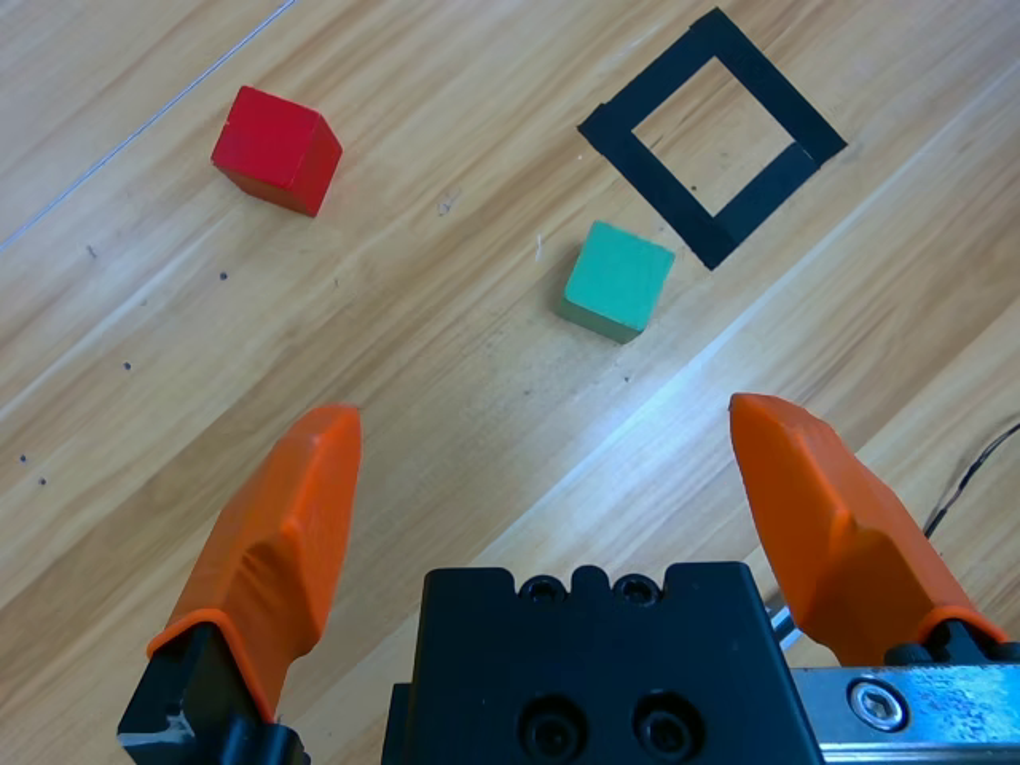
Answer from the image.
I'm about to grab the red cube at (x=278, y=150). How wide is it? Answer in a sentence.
The red cube at (x=278, y=150) is approximately 5 cm in width.
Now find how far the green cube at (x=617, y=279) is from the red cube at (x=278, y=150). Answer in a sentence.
The segment joining the red cube at (x=278, y=150) and the green cube at (x=617, y=279) has a length of 17 cm.
